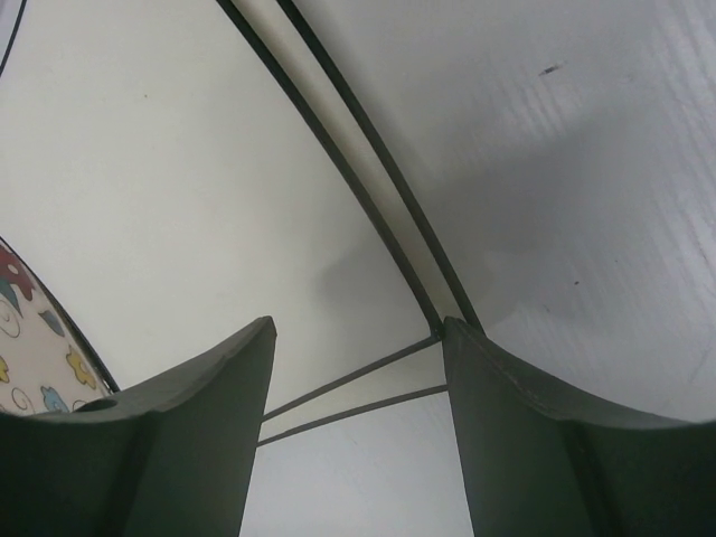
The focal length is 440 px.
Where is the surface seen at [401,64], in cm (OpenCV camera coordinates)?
(1.5, -7.5, 15.6)

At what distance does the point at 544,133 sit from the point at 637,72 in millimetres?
30

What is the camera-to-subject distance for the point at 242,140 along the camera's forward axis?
0.617 feet

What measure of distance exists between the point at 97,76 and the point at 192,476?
20.2 cm

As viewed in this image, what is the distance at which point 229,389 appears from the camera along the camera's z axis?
9.9cm

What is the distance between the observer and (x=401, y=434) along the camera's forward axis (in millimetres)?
220

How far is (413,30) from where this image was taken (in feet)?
0.494

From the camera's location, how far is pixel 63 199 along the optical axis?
0.240m

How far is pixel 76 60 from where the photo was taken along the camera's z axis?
203mm

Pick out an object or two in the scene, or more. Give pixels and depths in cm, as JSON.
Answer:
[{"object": "flowered plate", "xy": [28, 324], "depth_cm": 32.0}, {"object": "white plates", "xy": [168, 168], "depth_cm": 20.8}]

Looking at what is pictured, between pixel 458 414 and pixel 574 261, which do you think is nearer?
pixel 458 414

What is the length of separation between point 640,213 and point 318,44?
12.7cm

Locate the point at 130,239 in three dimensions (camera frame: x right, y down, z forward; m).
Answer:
(-0.124, -0.019, 0.234)

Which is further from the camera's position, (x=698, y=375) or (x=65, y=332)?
(x=65, y=332)

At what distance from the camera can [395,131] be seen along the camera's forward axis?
164 millimetres

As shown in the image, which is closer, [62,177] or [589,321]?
[589,321]

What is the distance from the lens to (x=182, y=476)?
0.074m

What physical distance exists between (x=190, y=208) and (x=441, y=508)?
19.9 centimetres
